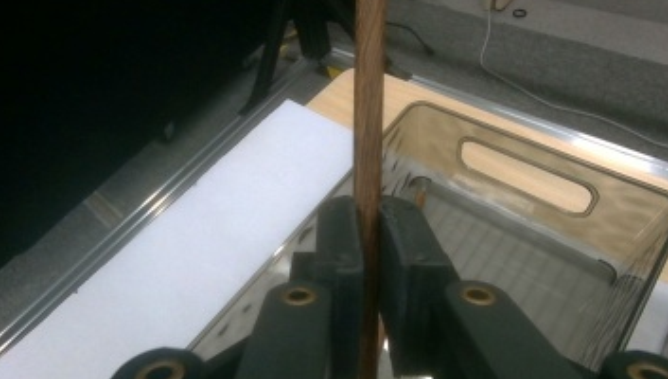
How much distance separates the camera from the point at (190, 298) in millimetres? Digits only. 297
At what distance from the camera does the point at (642, 277) appear in millimetres? Digits only. 195
Range to the point at (345, 355) in millimetres? Digits only. 73
What is the distance between the camera and the point at (632, 306) in millimetres? Digits only. 180
How far is the point at (299, 144) to the point at (632, 306) in millimetres? Digits only. 265
Give me the depth of the point at (299, 144). (Unit: millimetres) Digits only. 369
Can you tell how far the point at (82, 294) is from the camera in millimetres? Digits only. 312
